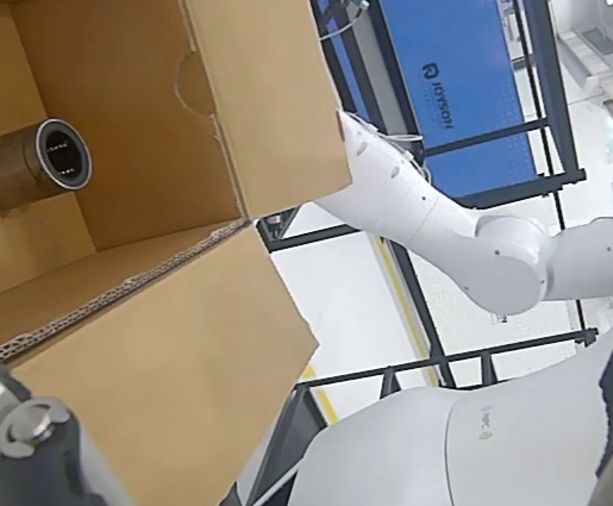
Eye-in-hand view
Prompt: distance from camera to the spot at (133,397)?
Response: roughly 285 millimeters

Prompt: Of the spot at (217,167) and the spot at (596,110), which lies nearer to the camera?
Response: the spot at (217,167)

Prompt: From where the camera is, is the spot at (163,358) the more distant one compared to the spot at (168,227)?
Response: no

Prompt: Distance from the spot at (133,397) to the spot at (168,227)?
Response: roughly 244 millimeters

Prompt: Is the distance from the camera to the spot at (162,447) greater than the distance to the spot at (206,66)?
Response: no

